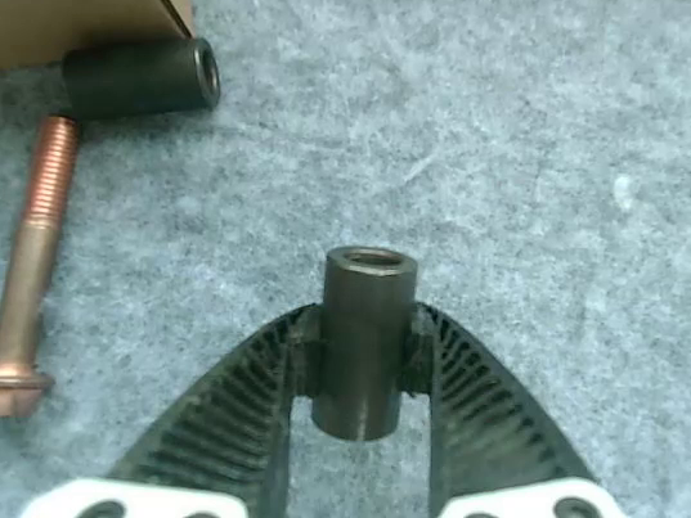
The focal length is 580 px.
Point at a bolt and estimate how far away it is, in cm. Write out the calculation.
Location: (10, 386)
Edges: (0, 417), (74, 163)
Size in the image = sqrt((74 - 0)^2 + (417 - 163)^2) = 265 px
Real size: about 6.4 cm
Depth = focal length * real size / size in the image = 580 * 6.4 / 265 = 14.0 cm
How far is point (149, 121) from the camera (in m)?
0.157
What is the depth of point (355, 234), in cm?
15.2
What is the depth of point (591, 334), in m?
0.148
